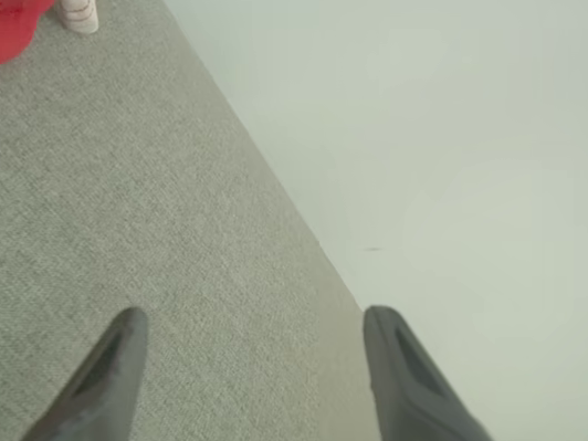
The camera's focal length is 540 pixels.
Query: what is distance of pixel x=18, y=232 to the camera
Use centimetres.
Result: 18.0 cm.
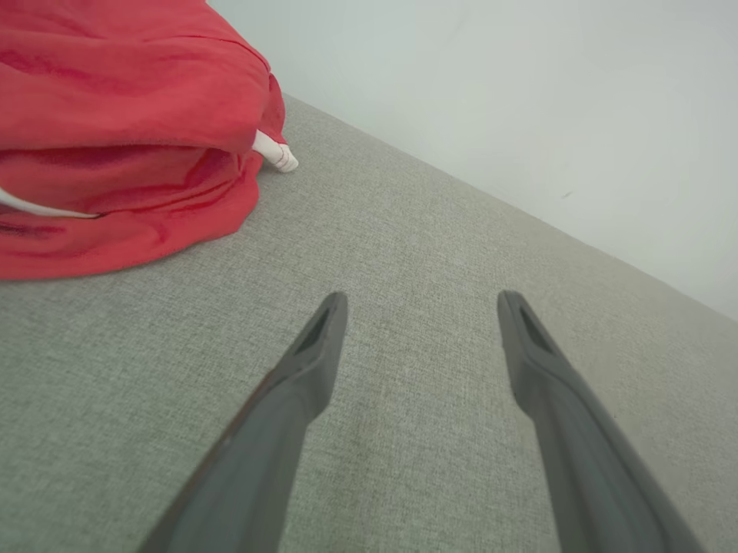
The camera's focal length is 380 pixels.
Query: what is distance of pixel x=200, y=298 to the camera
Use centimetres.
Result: 19.6 cm.
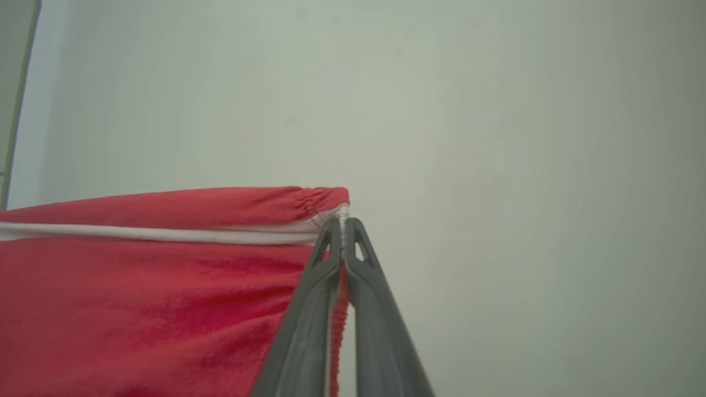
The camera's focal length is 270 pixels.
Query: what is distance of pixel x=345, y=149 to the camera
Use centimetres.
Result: 50.5 cm.
